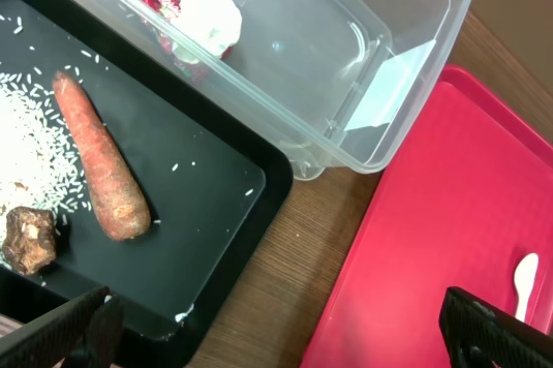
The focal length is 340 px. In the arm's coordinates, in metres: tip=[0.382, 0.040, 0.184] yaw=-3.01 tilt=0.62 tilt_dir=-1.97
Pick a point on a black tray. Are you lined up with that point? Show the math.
Black tray: pixel (173, 269)
Going straight down, the gripper lands at: (197, 239)
Error right in the picture ≈ -0.018 m
Error up in the picture ≈ -0.023 m
Picture right, in the arm's axes = (cos(yaw), sin(yaw)) = (cos(-3.01), sin(-3.01)) = (-0.991, -0.131)
Picture up, in the arm's axes = (-sin(yaw), cos(yaw)) = (0.131, -0.991)
Move = error right · picture right + error up · picture up = -0.018 · (-0.991, -0.131) + (-0.023) · (0.131, -0.991) = (0.015, 0.025) m
New position = tip + move = (0.382, 0.040) + (0.015, 0.025) = (0.397, 0.065) m
Distance to move = √(0.015² + 0.025²) = 0.029 m
Lined up (within 0.02 m)? 0.029 ≥ 0.02, so no
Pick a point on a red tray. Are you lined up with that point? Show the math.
Red tray: pixel (479, 204)
Going straight down, the gripper lands at: (197, 239)
Error right in the picture ≈ 0.321 m
Error up in the picture ≈ 0.035 m
Picture right, in the arm's axes = (cos(yaw), sin(yaw)) = (cos(-3.01), sin(-3.01)) = (-0.991, -0.131)
Picture up, in the arm's axes = (-sin(yaw), cos(yaw)) = (0.131, -0.991)
Move = error right · picture right + error up · picture up = 0.321 · (-0.991, -0.131) + 0.035 · (0.131, -0.991) = (-0.314, -0.077) m
New position = tip + move = (0.382, 0.040) + (-0.314, -0.077) = (0.068, -0.037) m
Distance to move = √((-0.314)² + (-0.077)²) = 0.323 m
Lined up (within 0.02 m)? 0.323 ≥ 0.02, so no
